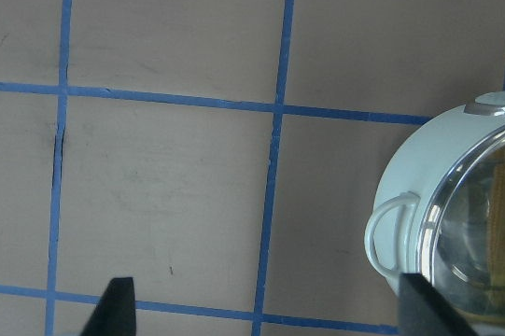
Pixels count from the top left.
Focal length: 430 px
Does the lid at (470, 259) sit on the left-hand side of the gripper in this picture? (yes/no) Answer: No.
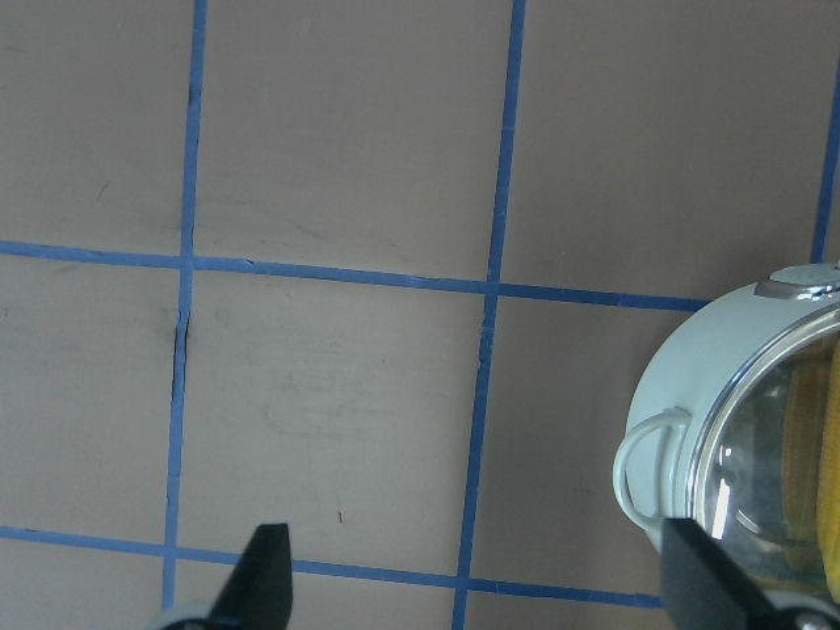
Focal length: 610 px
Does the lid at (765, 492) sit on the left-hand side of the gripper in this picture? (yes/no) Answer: No.
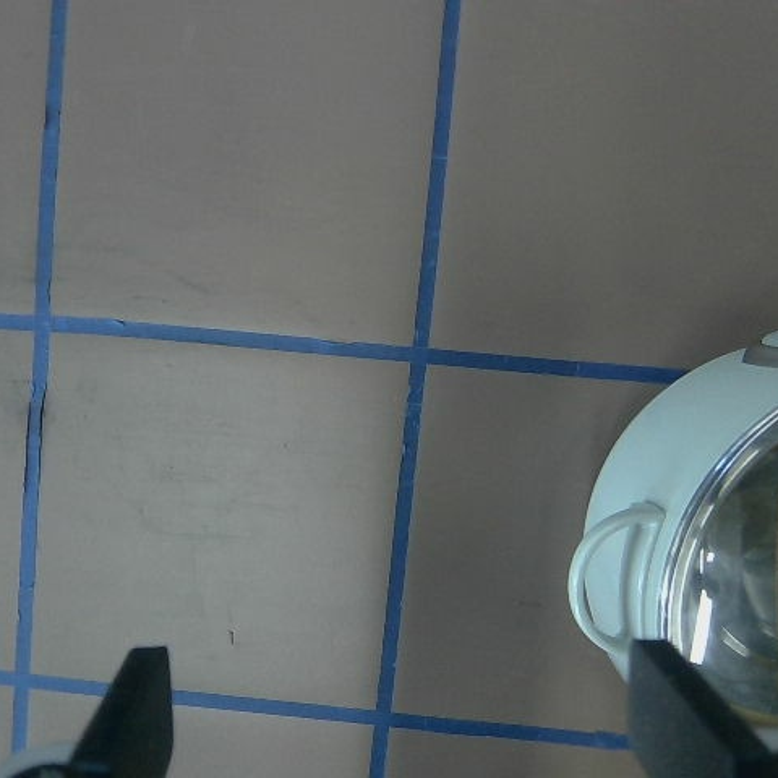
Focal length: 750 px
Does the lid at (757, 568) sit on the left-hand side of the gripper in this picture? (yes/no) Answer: No.
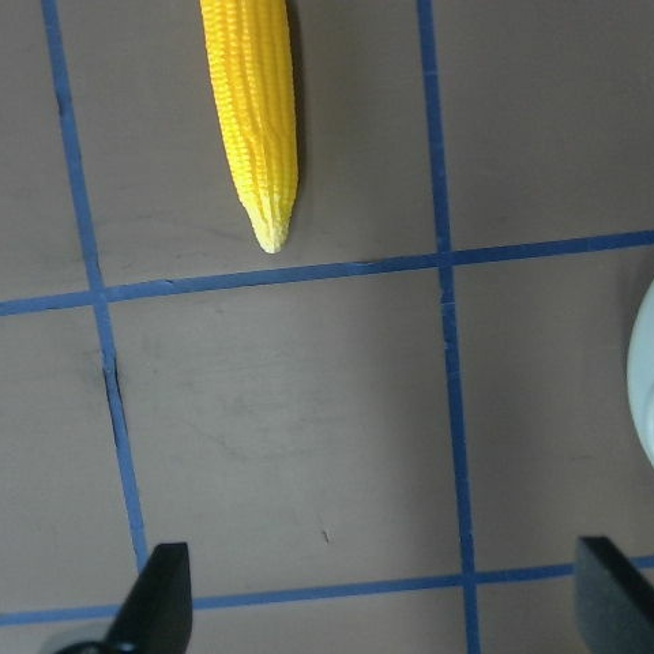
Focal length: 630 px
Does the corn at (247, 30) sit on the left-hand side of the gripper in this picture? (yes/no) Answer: Yes.
